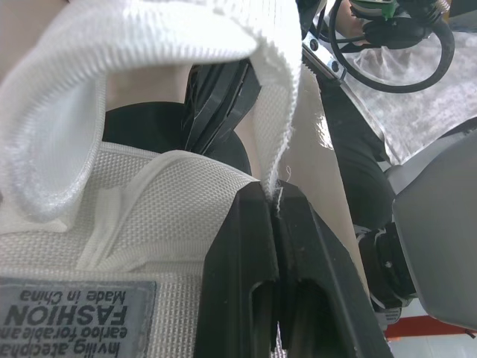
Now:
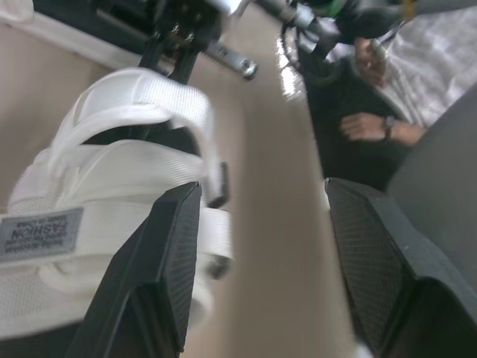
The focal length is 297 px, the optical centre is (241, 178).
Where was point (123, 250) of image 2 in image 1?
on the gripper
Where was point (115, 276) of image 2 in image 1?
on the gripper
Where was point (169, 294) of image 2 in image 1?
on the gripper
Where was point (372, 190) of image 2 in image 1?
on the gripper
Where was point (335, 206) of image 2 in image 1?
on the gripper
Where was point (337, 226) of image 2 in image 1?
on the gripper
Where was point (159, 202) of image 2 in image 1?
on the gripper
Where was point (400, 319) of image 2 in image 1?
on the gripper
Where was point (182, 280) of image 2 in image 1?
on the gripper
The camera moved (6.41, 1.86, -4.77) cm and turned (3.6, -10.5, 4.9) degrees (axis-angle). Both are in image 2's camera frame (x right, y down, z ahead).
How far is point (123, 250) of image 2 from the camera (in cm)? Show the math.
Match in image 1: it moves with the camera, so can't triangulate
Estimated depth ~ 6.7 cm
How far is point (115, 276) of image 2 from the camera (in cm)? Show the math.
Match in image 1: it moves with the camera, so can't triangulate
Estimated depth ~ 6.2 cm
